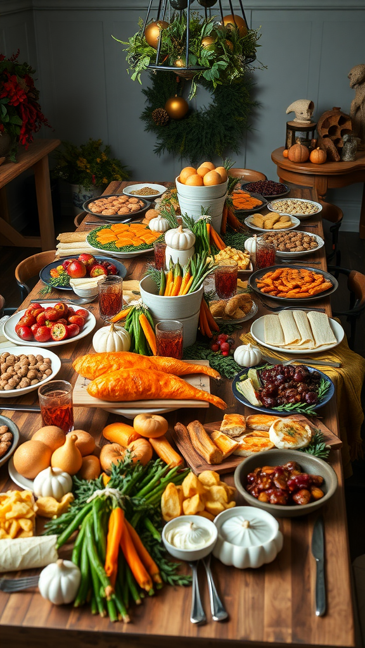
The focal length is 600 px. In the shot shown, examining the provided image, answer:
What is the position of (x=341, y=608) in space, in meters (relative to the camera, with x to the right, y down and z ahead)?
(0.29, 0.51, 1.09)

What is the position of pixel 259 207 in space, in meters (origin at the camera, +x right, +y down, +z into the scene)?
(0.42, -0.63, 3.26)

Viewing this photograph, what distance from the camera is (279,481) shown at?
4.24ft

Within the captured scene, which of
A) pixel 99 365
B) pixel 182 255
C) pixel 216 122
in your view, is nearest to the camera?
pixel 99 365

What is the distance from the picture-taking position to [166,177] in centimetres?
579

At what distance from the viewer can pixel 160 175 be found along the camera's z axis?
5789 millimetres

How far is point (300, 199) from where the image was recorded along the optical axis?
11.1 ft

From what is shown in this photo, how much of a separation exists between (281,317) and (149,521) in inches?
41.0

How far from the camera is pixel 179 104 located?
5.16 metres

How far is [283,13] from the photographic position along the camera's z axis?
16.5ft

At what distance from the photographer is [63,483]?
1.30 m

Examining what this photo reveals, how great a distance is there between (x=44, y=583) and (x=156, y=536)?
23 cm

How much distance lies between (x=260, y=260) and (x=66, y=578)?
1.76 m

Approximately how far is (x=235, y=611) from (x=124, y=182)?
314 cm

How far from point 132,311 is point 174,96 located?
12.7ft

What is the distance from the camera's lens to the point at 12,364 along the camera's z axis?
71.6 inches

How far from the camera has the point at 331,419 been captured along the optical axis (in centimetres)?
161

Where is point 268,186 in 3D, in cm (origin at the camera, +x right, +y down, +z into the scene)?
(51, -81, 355)

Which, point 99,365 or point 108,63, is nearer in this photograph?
point 99,365

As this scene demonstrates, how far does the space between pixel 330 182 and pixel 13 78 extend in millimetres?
2392

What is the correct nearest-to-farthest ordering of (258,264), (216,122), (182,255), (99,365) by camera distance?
(99,365), (182,255), (258,264), (216,122)

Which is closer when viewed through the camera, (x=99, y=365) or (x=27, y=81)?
(x=99, y=365)

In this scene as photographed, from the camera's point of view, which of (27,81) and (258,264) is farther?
(27,81)
